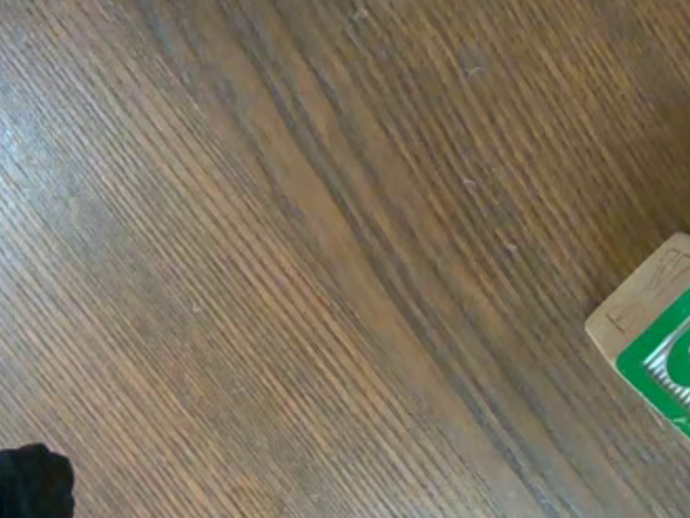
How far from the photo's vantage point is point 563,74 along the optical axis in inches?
5.75

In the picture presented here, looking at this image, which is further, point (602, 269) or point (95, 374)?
point (95, 374)

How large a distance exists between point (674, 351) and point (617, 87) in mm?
60

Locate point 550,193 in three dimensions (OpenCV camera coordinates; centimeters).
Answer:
(4.7, -1.5, 15.0)

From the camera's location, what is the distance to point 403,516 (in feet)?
0.55

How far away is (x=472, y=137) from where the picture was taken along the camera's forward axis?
15.1cm

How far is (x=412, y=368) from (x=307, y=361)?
0.03 m

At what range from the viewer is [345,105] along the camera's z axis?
0.510 ft

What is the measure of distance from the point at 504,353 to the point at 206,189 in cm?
8.0

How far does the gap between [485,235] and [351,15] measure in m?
0.06

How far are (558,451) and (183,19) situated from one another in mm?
134

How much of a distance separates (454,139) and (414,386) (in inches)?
2.31

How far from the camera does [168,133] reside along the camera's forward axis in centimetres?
16.3

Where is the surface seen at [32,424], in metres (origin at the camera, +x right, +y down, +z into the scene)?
(-0.078, 0.042, 0.181)

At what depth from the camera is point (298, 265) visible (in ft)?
0.53

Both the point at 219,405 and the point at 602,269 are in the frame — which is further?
the point at 219,405

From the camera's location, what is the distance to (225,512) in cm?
17.5

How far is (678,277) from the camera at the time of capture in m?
0.13

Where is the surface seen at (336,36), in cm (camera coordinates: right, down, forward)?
(-0.2, -5.0, 15.4)

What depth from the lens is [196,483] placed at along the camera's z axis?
0.17 meters
